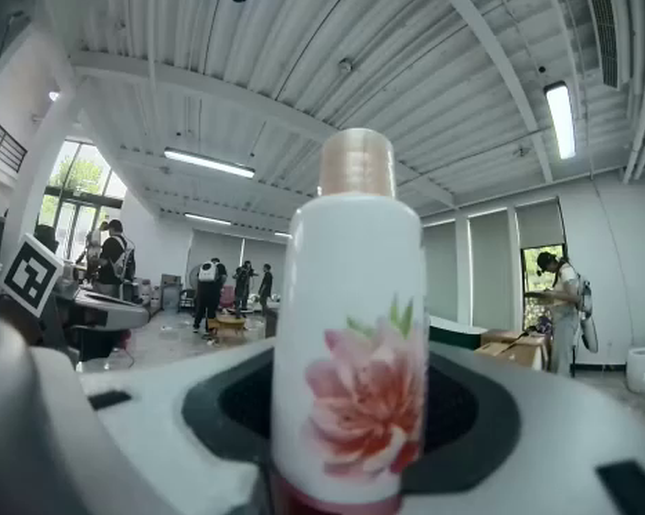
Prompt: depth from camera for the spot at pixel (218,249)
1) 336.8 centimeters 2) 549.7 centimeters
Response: 2

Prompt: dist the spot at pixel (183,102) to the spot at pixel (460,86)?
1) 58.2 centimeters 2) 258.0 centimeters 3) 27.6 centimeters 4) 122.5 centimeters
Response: 2

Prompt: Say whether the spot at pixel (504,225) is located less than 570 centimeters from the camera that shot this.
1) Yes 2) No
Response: 1

